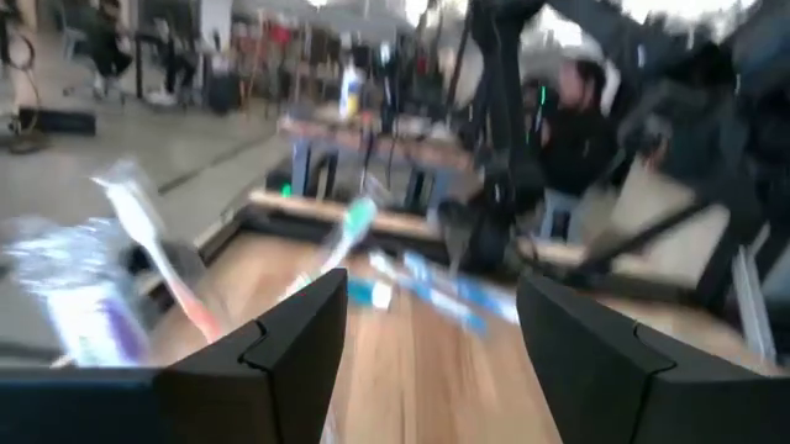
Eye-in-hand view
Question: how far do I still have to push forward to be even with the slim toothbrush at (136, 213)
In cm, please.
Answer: 9.4 centimetres along the approach axis.

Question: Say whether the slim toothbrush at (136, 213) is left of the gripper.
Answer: Yep.

